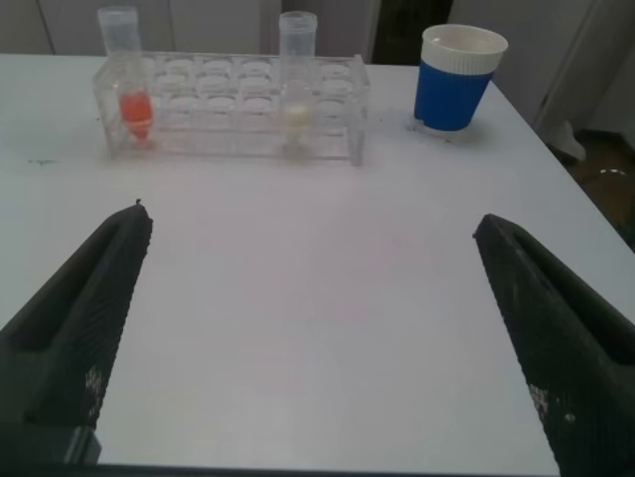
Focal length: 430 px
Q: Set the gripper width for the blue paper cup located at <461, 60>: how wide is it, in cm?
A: For the blue paper cup located at <461, 60>, the width is 6.2 cm.
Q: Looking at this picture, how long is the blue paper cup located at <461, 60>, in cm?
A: Measured along its longest side, the blue paper cup located at <461, 60> is about 10.4 cm.
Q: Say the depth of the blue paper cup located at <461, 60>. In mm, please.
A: The range from the camera to the blue paper cup located at <461, 60> is 384 mm.
